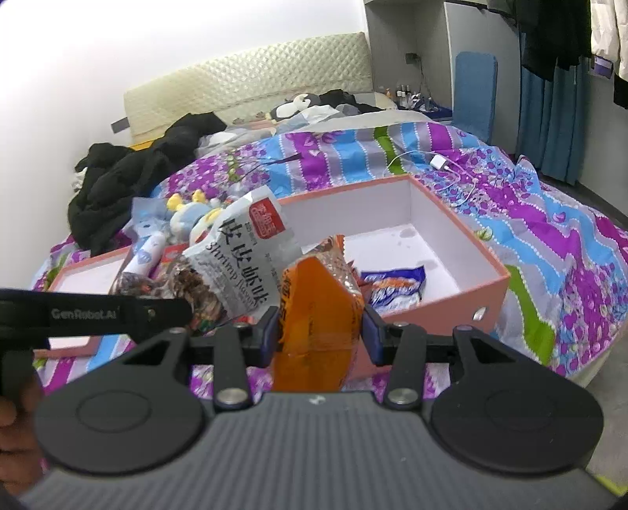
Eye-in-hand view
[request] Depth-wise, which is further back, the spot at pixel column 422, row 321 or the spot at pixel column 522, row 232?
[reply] the spot at pixel column 522, row 232
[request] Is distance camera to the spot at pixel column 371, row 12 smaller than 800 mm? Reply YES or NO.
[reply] NO
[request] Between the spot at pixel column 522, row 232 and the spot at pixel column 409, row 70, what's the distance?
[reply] roughly 1953 mm
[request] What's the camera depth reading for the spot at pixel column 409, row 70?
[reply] roughly 1920 mm
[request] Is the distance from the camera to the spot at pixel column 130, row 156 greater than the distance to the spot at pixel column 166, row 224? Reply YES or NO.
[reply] YES
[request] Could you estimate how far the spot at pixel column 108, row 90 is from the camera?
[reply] roughly 1590 mm
